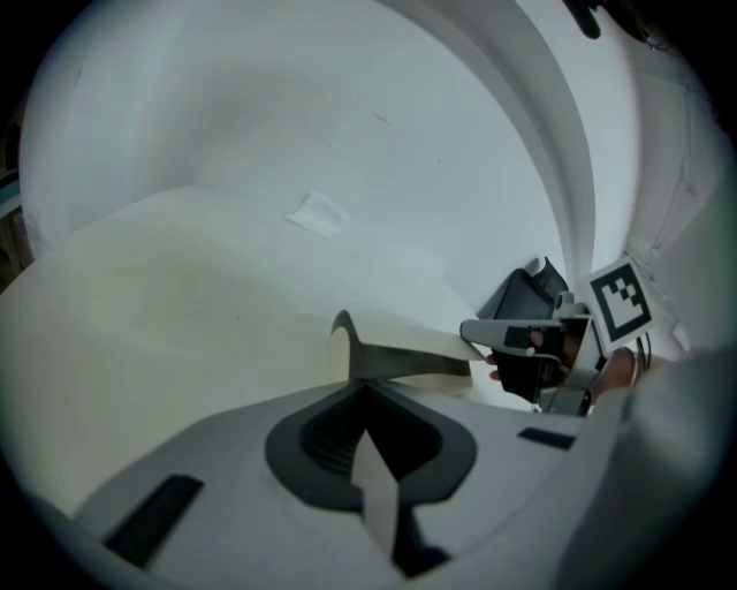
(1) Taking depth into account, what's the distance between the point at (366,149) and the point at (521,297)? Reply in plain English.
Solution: The straight-line distance between the point at (366,149) and the point at (521,297) is 98.8 cm.
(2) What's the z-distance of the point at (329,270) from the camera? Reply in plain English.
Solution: The point at (329,270) has a depth from the camera of 26.4 cm.
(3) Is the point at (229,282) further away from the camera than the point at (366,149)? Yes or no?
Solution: No.
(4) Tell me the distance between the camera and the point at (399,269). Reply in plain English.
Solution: The point at (399,269) appears at a camera distance of 43.2 cm.
